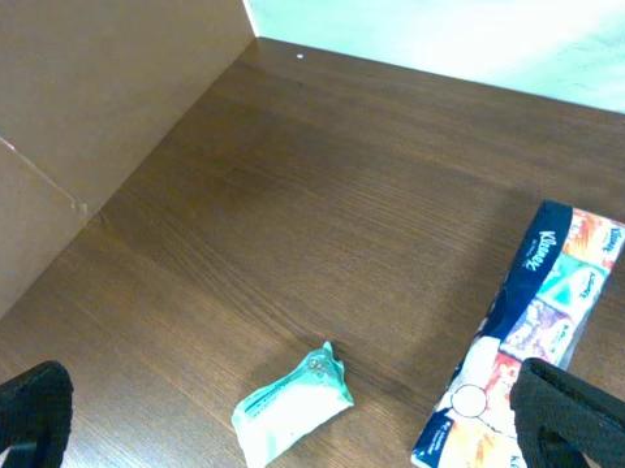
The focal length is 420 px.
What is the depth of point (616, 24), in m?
0.424
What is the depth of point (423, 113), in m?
0.561
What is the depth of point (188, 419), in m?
0.428
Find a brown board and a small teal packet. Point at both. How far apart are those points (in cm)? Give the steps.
Brown board: pixel (34, 143), depth ≈ 49.5 cm
Small teal packet: pixel (296, 403), depth ≈ 36.6 cm
Gap in the image plane ≈ 40.3 cm
Depth gap = 49.5 − 36.6 = 12.9 cm
Straight-line distance = √(gap in the image plane² + depth gap²) = √(40.3² + 12.9²) = 42.3 cm
